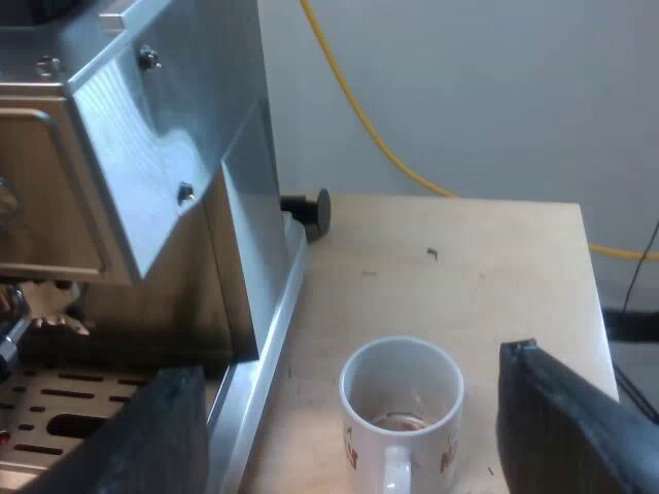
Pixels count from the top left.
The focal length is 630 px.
1. Which is at a greater distance from the camera, the point at (155, 103) or the slotted drip tray @ (62, 407)? Answer in JSON.
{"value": "slotted drip tray @ (62, 407)"}
2. am i right that the white mug @ (403, 355) is further from camera than the point at (438, 170)
Answer in JSON.
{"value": false}
3. the point at (552, 95) vs the point at (429, 421), which is further away
Answer in JSON.
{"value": "point at (552, 95)"}
4. Ranking the point at (348, 260) and the point at (422, 479) by distance from the camera, which comes out farther? Answer in JSON.
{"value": "point at (348, 260)"}
5. So how far away from us is the point at (36, 360) in this picture? Give it in cm. Answer in JSON.
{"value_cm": 50.6}
